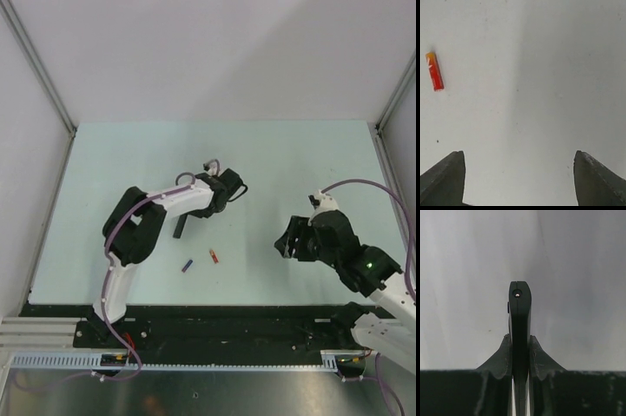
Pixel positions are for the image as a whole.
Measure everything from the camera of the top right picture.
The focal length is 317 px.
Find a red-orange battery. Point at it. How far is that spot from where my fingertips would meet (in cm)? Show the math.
Where the fingertips would meet: pixel (518, 158), depth ≈ 14.9 cm
Red-orange battery: pixel (434, 70), depth ≈ 35.1 cm
Forward = object depth − fingertip depth = 35.1 − 14.9 = 20.2 cm
Right of the fingertips ≈ -9.5 cm
Down from the fingertips ≈ -7.5 cm
Straight-line distance = √(forward² + right² + down²) = √(20.2² + (-9.5)² + (-7.5)²) = 23.5 cm
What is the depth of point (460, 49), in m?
0.343
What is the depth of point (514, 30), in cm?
31.6
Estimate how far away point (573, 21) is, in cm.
29.1
